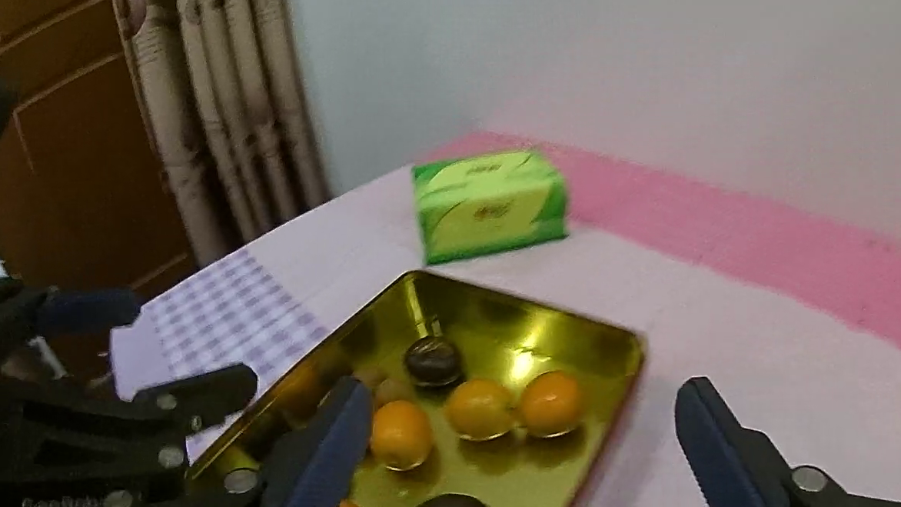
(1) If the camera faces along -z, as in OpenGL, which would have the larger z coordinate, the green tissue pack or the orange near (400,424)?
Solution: the orange
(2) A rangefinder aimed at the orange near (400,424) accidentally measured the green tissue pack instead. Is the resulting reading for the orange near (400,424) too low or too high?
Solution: too high
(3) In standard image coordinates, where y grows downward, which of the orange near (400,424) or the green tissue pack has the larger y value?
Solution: the orange
